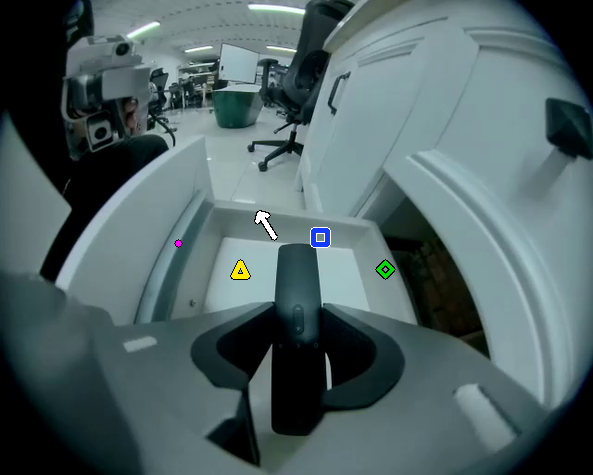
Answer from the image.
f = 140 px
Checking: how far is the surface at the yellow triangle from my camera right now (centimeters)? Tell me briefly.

About 16.8 centimetres.

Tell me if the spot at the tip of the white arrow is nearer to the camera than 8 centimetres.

no

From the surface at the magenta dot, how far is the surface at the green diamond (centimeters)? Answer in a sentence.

It comes to 21.9 centimetres.

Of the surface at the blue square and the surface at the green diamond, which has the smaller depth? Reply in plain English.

The surface at the green diamond, by the look of it.

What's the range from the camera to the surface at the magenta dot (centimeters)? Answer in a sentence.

That's 9.0 centimetres.

